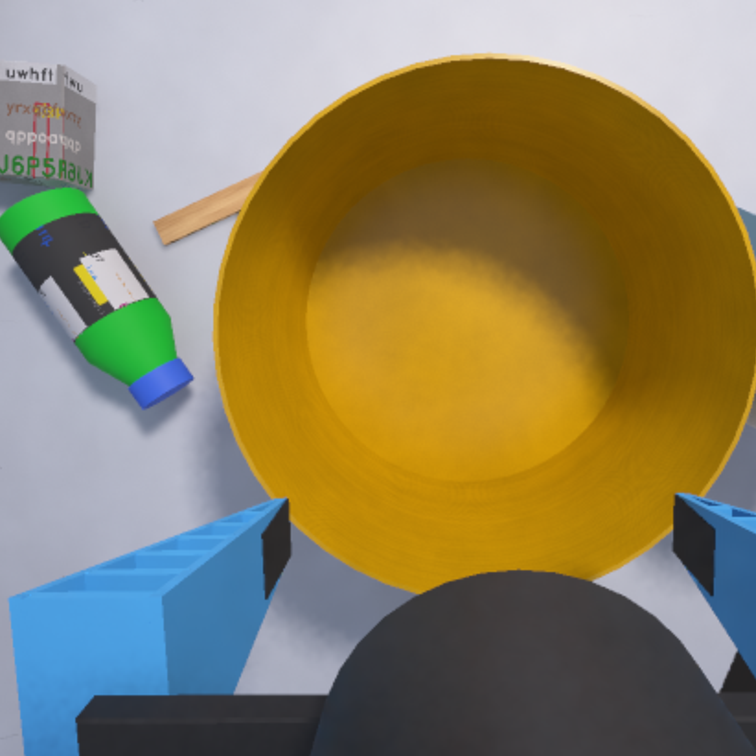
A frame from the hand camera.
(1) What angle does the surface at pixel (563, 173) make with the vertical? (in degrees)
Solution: About 7°
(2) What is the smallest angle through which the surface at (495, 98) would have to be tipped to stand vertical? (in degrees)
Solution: About 3°
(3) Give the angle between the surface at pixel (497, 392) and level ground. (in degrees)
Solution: About 0°
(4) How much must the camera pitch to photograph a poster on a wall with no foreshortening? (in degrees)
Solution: About 80°
